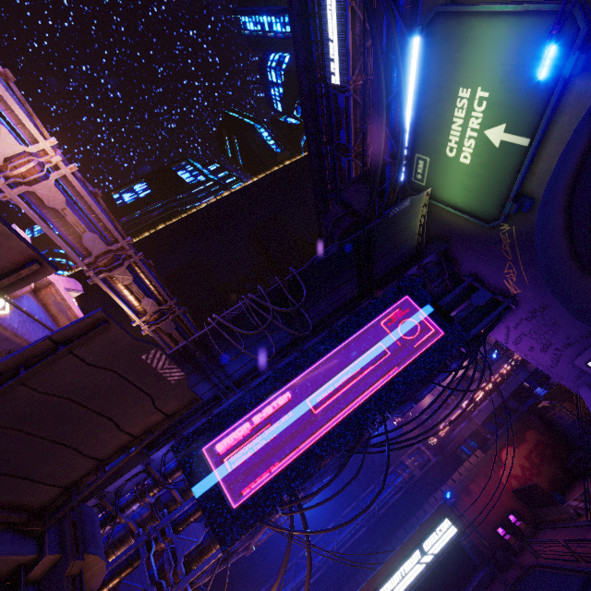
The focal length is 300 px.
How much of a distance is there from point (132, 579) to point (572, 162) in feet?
76.9

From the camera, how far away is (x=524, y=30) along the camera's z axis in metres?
9.46

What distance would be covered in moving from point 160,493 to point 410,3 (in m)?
23.7

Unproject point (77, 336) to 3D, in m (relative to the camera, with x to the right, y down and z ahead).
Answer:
(-3.59, 0.68, 4.86)

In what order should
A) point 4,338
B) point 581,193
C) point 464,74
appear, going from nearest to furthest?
1. point 4,338
2. point 464,74
3. point 581,193

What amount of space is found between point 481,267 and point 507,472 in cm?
2490

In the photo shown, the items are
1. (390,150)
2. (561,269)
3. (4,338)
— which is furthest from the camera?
(390,150)

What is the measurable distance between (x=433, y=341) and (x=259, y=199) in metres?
70.3

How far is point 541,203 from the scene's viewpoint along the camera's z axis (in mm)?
12352

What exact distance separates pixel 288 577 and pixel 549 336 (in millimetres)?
29325

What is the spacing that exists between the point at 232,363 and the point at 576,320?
15.9 metres

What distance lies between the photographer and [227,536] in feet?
36.6

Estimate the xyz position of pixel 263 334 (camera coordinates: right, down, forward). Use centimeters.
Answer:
(-141, 173, 1305)

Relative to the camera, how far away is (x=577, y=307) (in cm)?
1393

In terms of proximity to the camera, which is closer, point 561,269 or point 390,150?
point 561,269

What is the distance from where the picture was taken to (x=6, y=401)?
15.9ft

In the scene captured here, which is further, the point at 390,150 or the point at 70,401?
the point at 390,150

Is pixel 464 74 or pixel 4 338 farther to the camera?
pixel 464 74

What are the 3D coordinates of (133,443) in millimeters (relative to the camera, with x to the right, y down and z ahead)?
(-4013, 3670, 7316)

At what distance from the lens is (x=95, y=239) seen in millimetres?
14391

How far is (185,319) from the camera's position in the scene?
20422 millimetres

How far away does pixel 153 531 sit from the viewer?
38.4 feet

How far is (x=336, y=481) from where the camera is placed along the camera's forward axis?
49.8 meters
